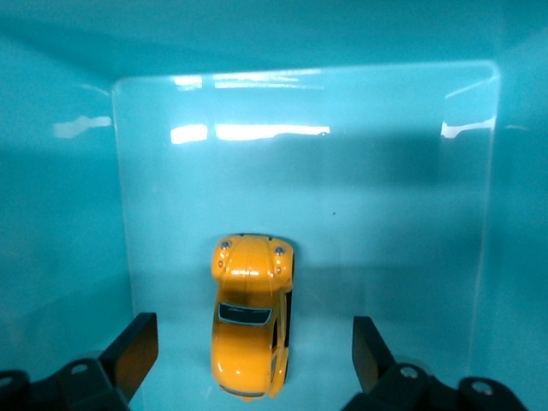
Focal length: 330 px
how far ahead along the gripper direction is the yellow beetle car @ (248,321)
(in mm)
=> 16 millimetres
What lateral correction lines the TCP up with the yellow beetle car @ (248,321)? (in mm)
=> Left by 5 millimetres
